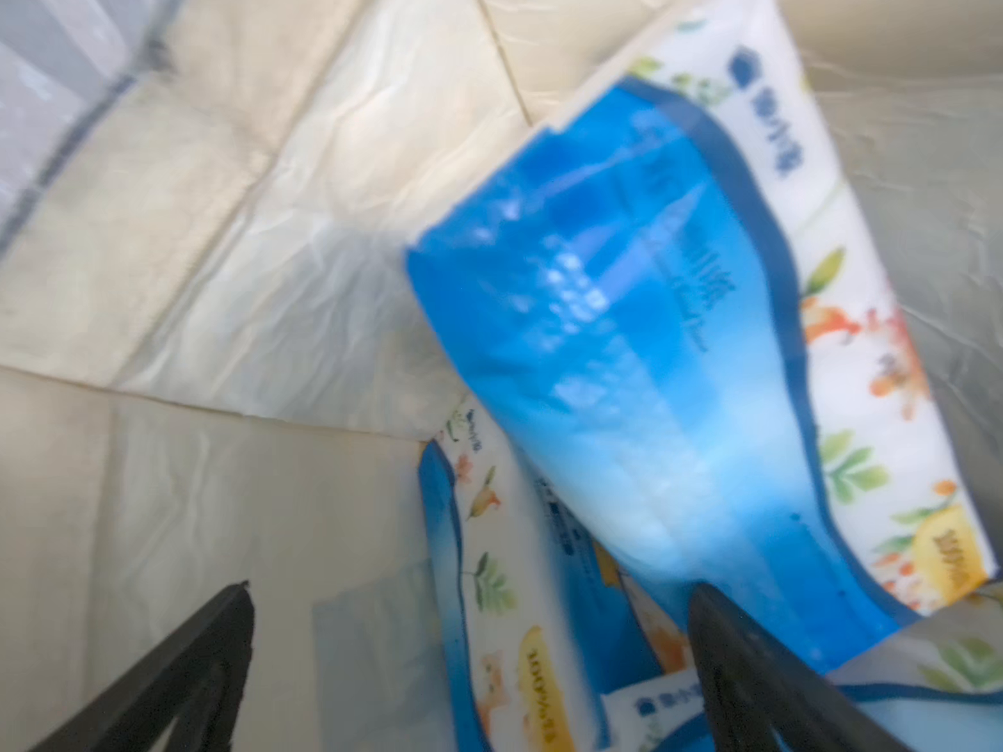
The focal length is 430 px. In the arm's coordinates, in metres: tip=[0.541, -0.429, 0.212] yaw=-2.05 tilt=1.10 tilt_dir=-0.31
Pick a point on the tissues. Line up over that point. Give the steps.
Tissues: pixel (626, 356)
Going straight down, the gripper lands at: (524, 631)
Error right in the image ≈ 0.039 m
Error up in the image ≈ 0.027 m
Image right, in the arm's axes = (cos(yaw), sin(yaw)) = (cos(-2.05), sin(-2.05)) = (-0.461, -0.887)
Image up, in the arm's axes = (-sin(yaw), cos(yaw)) = (0.887, -0.461)
Move = error right × image right + error up × image up = 0.039 × (-0.461, -0.887) + 0.027 × (0.887, -0.461) = (0.006, -0.047) m
New position = tip + move = (0.541, -0.429) + (0.006, -0.047) = (0.547, -0.476) m
Length of the move = √(0.006² + (-0.047)²) = 0.047 m
Already lined up (within 0.02 m)? 0.047 ≥ 0.02, so no
